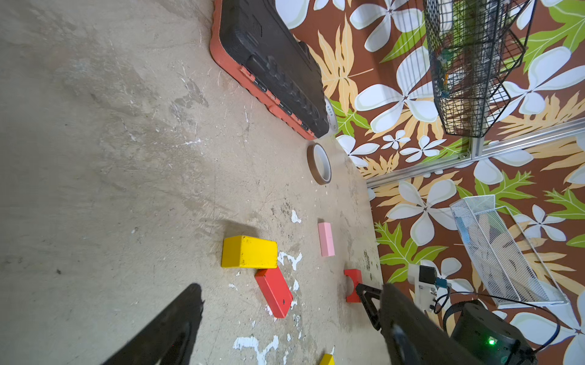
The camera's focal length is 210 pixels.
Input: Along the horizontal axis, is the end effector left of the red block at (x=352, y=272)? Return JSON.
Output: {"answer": true}
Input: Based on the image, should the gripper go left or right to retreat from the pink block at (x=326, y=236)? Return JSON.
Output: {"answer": "left"}
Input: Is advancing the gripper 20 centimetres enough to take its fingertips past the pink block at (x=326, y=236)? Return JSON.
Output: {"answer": false}
